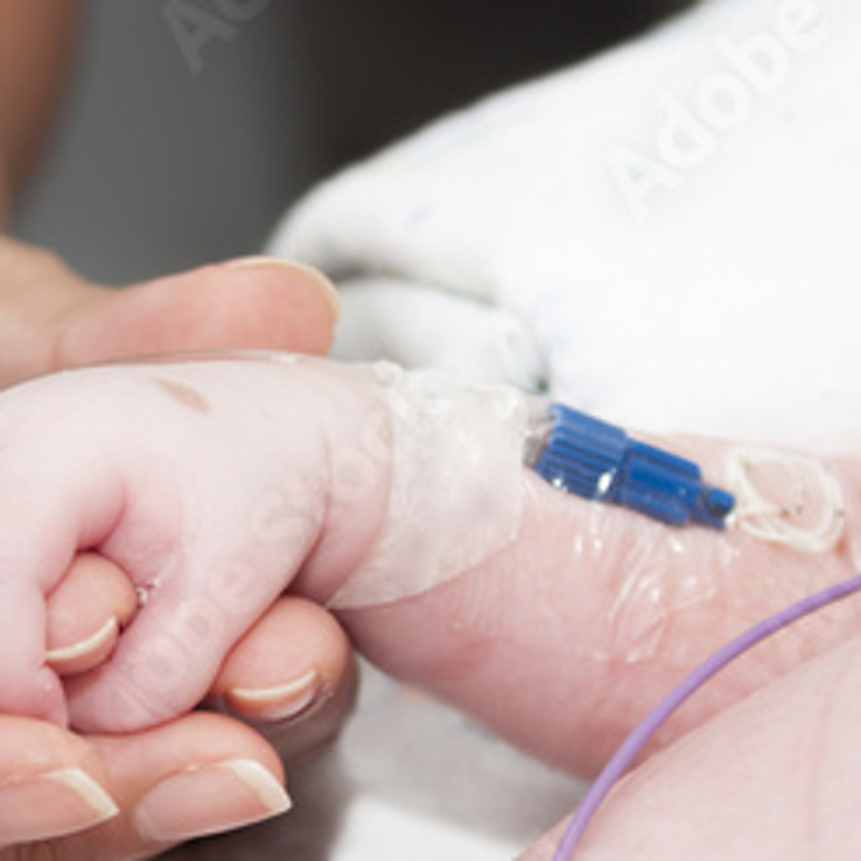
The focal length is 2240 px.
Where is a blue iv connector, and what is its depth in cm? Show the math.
Location: (628, 470)
Endpoints: (547, 439), (729, 512)
Apparent size = sqrt((729 - 547)^2 + (512 - 439)^2) = 196 px
Actual size: about 1.9 cm
Depth = focal length * actual size / apparent size = 2240 * 1.9 / 196 = 21.7 cm
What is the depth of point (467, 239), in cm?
25.3
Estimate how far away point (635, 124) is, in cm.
26.0
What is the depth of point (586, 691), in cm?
22.2
